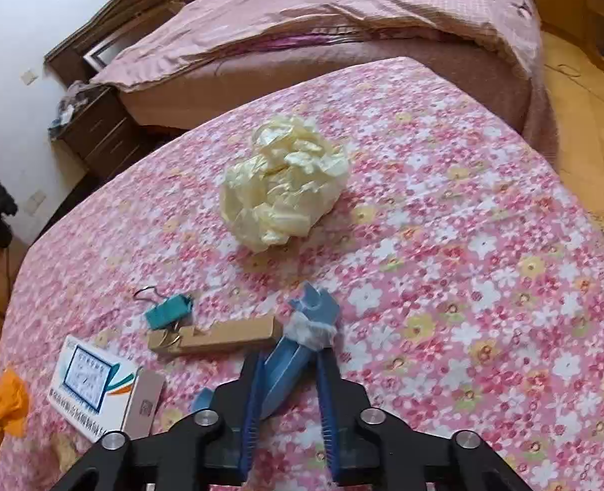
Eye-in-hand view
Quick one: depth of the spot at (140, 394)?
approximately 116 millimetres
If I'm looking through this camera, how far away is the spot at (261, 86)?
approximately 826 millimetres
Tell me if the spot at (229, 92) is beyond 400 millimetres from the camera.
yes
